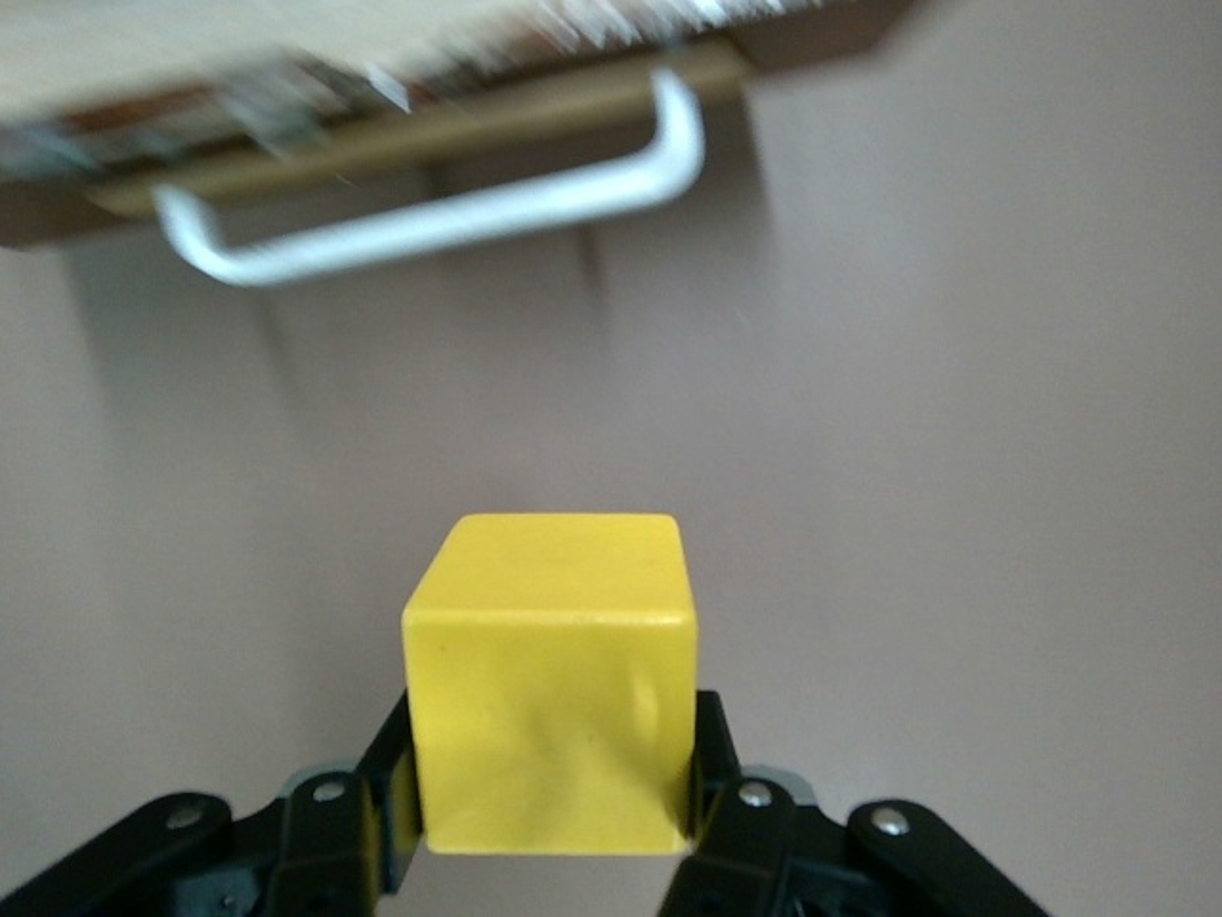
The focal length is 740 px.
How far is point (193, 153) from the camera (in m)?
0.247
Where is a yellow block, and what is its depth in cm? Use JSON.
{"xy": [548, 625], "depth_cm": 12.3}
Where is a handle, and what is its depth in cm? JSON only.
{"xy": [652, 176], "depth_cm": 23.7}
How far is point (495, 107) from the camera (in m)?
0.256
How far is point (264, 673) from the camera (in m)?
0.398
